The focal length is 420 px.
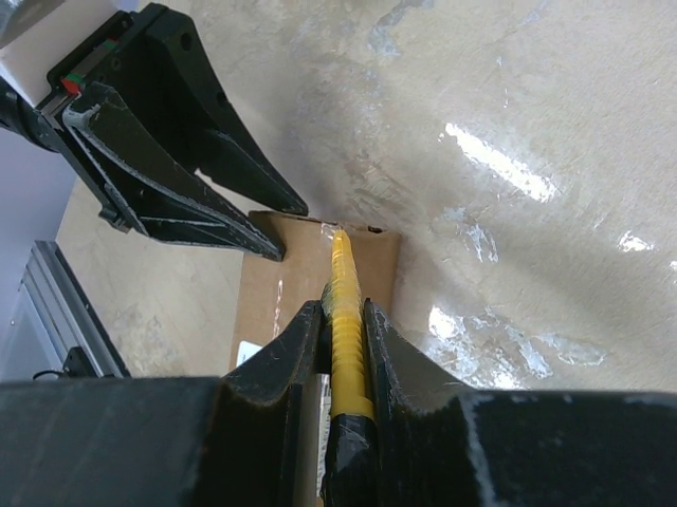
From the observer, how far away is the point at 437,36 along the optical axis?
0.266 meters

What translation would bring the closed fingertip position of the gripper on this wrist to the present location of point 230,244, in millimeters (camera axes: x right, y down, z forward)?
(-66, -27, 92)

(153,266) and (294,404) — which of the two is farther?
(153,266)

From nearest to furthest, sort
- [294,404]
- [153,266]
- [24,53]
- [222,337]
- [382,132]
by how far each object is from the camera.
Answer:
1. [294,404]
2. [24,53]
3. [382,132]
4. [222,337]
5. [153,266]

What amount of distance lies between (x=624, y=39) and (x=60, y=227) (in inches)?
25.81

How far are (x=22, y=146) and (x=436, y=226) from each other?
52.7 cm

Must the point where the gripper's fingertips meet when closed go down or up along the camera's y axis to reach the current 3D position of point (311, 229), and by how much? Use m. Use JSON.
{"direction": "up", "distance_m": 0.035}

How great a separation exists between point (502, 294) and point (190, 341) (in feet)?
0.975

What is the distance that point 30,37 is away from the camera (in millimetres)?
152

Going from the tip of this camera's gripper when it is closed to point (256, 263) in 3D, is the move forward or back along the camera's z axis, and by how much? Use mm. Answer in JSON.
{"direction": "forward", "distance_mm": 103}

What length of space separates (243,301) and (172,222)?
0.206ft

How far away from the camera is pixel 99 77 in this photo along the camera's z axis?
17.3 centimetres

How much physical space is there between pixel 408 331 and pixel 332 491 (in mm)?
195

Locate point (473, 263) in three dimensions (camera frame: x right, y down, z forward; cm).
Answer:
(7.6, 0.2, 25.0)

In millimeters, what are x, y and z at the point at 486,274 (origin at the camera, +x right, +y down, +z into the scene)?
(82, 8, 245)

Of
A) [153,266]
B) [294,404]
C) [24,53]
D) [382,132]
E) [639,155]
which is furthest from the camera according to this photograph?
[153,266]

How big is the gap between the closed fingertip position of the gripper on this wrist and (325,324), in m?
0.022

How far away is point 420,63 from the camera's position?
10.72 inches

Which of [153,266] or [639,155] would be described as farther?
[153,266]

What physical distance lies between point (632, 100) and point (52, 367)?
691 millimetres

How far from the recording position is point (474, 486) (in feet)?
0.102

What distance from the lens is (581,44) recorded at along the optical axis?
22.0cm

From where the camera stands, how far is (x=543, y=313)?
22.8 centimetres

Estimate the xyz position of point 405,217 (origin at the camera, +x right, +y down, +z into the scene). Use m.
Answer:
(0.039, -0.028, 0.276)

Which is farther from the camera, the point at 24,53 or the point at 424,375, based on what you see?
the point at 24,53

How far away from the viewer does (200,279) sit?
396mm

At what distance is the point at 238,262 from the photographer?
1.204 ft
